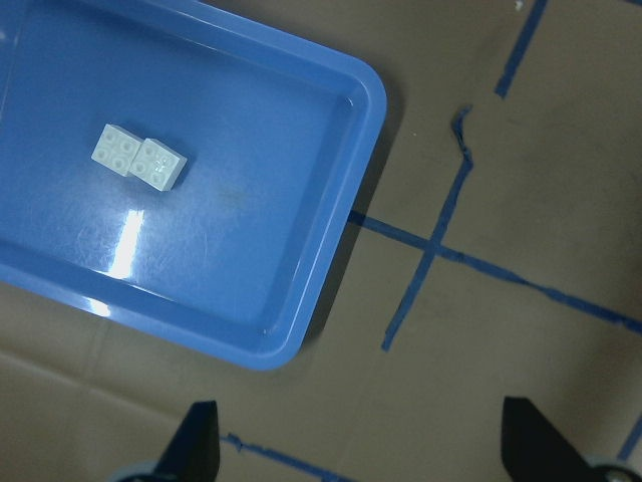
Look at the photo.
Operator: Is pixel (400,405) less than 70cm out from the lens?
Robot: yes
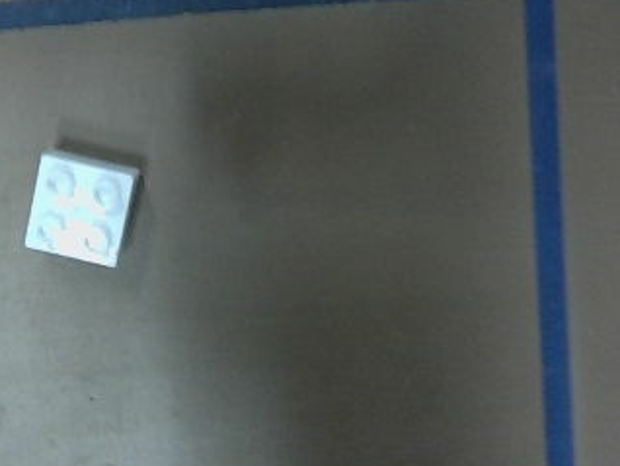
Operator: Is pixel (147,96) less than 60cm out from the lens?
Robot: yes
